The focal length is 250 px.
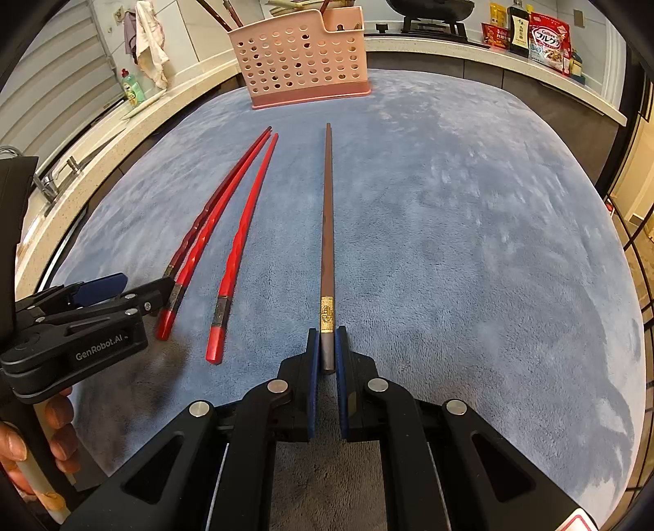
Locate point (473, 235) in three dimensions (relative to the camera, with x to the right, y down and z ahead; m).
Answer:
(0.093, -0.025, 0.142)

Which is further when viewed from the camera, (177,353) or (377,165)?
(377,165)

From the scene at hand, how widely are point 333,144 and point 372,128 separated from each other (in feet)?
0.17

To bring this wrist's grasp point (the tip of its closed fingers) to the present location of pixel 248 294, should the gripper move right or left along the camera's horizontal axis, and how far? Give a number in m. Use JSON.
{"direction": "left", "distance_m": 0.048}

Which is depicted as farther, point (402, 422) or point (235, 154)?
point (235, 154)

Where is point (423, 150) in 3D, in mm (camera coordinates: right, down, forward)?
(84, -111, 196)

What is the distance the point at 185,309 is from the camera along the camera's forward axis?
0.15 metres

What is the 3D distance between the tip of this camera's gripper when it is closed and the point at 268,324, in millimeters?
35

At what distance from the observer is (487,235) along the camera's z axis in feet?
0.46

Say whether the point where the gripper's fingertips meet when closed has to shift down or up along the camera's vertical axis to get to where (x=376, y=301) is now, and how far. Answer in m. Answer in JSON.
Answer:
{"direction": "up", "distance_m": 0.022}

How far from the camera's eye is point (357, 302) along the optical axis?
133mm

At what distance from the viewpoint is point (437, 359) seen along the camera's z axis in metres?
0.11

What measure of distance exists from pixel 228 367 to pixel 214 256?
0.265 ft

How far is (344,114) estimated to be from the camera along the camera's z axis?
0.846 feet

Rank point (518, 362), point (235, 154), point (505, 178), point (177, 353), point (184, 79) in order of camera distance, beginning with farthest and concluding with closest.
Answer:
point (184, 79)
point (235, 154)
point (505, 178)
point (177, 353)
point (518, 362)

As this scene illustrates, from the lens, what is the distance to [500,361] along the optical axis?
101 mm

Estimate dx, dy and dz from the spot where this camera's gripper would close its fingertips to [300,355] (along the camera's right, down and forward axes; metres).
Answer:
(-0.013, -0.004, -0.031)

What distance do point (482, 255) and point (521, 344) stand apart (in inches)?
2.32

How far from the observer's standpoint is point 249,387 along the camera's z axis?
0.12m

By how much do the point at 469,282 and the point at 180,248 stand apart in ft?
0.65

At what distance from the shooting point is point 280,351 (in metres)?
0.12

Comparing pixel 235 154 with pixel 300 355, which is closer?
pixel 300 355

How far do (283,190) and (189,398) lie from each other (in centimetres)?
16.3

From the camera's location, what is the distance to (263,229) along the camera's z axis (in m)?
0.17

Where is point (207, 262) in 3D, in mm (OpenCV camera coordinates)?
(-85, -8, 164)

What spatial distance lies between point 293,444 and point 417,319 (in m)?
0.09

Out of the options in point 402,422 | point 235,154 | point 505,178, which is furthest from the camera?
point 235,154
